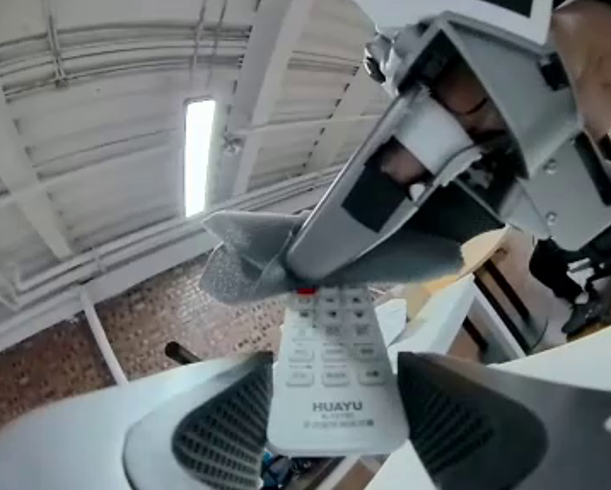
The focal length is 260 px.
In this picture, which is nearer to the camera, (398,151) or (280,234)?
(398,151)

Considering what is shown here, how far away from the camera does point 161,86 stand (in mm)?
1570

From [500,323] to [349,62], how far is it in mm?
2874

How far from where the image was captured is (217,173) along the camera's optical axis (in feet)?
9.276

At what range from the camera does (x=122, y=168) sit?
1.949 meters

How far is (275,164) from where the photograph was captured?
345.0 cm

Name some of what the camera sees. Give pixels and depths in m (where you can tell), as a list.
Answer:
- remote control (331, 371)
- cloth (244, 256): 0.145 m

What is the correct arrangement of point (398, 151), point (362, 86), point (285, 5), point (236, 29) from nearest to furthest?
point (398, 151) < point (285, 5) < point (236, 29) < point (362, 86)

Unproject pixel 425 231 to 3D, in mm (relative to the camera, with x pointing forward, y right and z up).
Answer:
(127, 63, 7)

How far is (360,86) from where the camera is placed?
110.35 inches

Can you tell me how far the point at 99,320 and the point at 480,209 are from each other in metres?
3.096

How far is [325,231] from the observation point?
109 mm

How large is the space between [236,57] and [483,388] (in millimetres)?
2339

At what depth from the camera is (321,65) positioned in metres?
2.309

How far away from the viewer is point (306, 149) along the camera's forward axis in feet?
11.753

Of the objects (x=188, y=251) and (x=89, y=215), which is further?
(x=188, y=251)

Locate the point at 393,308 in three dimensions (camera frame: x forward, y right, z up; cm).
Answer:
(108.3, 38.4, -28.2)

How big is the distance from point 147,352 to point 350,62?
3733 millimetres
